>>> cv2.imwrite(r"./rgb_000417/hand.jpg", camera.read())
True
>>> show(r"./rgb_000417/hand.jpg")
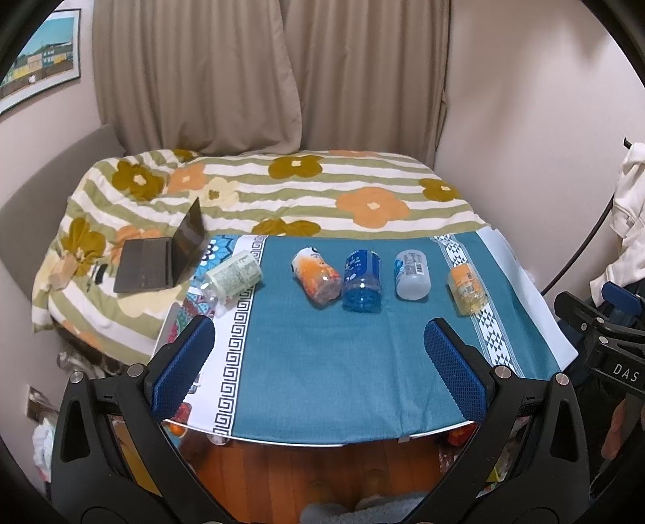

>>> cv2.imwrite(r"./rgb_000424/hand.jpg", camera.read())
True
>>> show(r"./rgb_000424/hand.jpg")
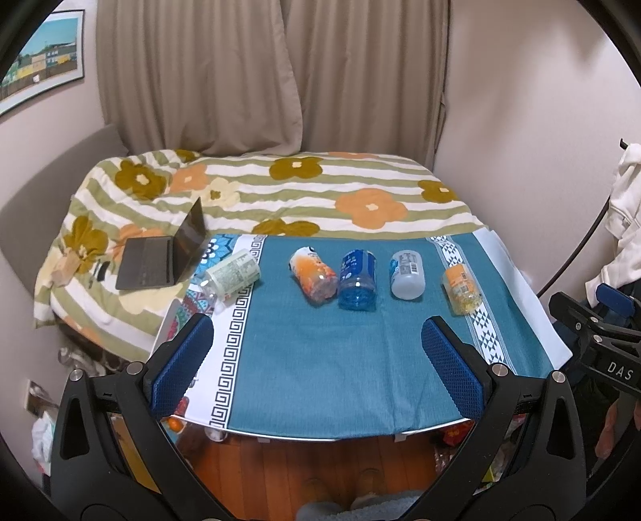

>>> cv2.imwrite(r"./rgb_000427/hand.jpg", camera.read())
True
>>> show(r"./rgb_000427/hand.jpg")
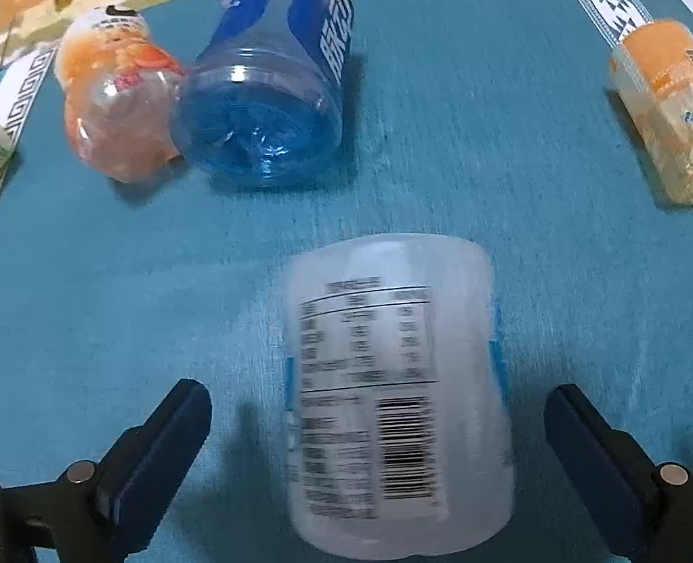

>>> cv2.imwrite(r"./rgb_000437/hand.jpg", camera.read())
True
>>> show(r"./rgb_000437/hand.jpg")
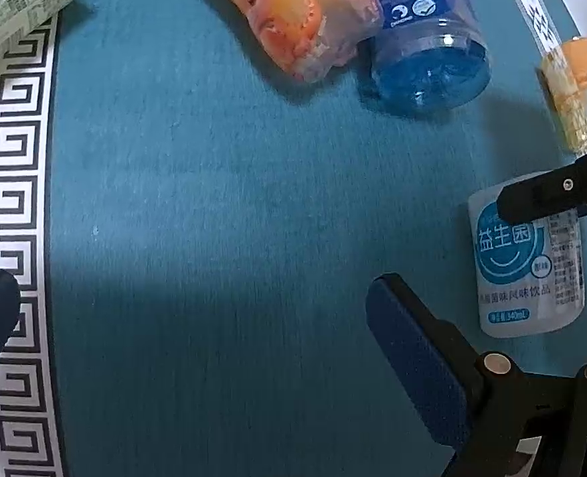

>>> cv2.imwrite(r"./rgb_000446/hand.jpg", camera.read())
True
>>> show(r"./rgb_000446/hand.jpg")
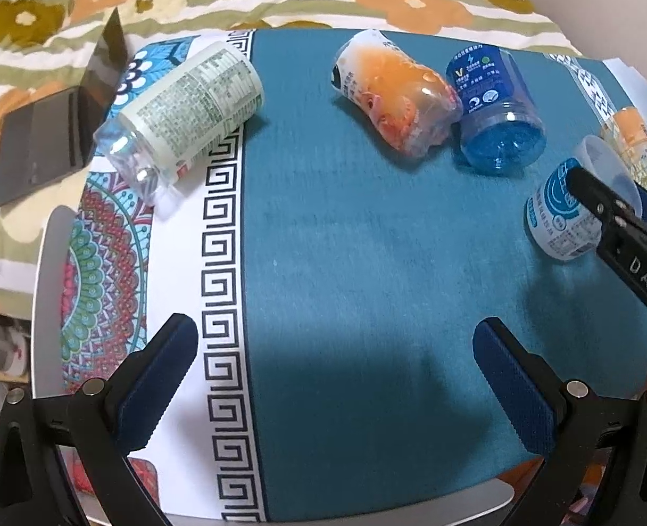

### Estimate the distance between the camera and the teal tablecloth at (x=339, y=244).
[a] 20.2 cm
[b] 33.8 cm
a

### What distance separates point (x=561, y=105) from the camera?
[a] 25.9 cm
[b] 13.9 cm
a

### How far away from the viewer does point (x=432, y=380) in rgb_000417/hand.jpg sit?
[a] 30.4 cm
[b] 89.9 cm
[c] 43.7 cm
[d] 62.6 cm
a

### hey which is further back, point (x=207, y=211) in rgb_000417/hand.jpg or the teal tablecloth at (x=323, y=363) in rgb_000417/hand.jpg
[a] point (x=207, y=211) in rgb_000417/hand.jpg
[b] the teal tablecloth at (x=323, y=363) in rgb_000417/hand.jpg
a

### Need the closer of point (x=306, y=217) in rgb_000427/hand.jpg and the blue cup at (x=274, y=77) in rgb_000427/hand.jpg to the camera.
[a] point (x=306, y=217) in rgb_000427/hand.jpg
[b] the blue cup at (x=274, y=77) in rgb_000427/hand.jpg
b

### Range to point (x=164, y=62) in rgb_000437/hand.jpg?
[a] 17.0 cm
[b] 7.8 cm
a

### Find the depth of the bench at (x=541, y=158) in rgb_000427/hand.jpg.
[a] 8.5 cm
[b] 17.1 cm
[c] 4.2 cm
b

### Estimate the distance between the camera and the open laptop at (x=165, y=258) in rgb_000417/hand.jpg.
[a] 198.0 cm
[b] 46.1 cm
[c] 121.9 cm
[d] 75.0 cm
d

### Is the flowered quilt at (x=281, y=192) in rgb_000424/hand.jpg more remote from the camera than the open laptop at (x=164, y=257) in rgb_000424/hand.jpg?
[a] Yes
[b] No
a

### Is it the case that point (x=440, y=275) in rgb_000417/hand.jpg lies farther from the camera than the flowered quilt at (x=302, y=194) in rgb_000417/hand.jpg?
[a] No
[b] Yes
a

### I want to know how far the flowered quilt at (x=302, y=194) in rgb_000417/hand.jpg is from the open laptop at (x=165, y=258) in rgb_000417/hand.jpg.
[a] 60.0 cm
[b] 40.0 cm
a

